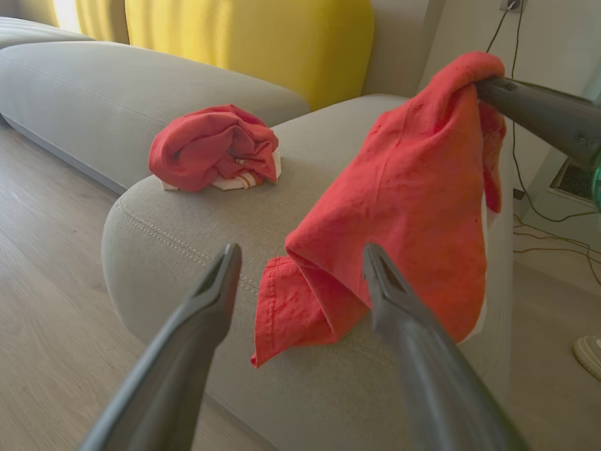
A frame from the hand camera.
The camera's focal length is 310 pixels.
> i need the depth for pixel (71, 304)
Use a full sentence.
From the lens, pixel (71, 304) is about 67.6 cm away.
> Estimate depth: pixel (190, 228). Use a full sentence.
From the lens, pixel (190, 228) is about 38.7 cm away.
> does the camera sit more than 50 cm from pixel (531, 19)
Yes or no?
yes
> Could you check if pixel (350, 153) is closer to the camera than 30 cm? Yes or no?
no
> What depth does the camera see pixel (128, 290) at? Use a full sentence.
The distance from the camera to pixel (128, 290) comes out to 44.3 cm.
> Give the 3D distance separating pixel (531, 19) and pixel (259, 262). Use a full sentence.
A string stretched from pixel (531, 19) to pixel (259, 262) would measure 138.1 cm.
